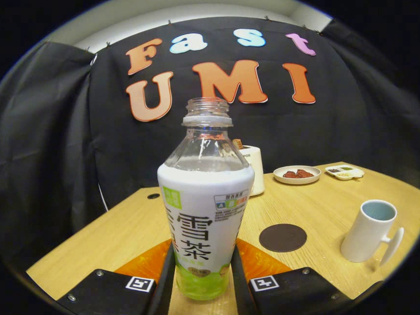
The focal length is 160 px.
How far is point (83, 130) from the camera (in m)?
0.696
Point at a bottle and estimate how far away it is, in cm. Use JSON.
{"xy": [205, 206], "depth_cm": 7.9}
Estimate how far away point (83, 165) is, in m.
0.699
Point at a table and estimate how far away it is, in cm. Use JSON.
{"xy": [121, 235], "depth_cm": 30.7}
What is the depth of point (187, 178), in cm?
7.6
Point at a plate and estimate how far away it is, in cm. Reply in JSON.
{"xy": [297, 174], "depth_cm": 51.1}
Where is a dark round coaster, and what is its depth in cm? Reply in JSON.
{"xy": [283, 237], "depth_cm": 23.7}
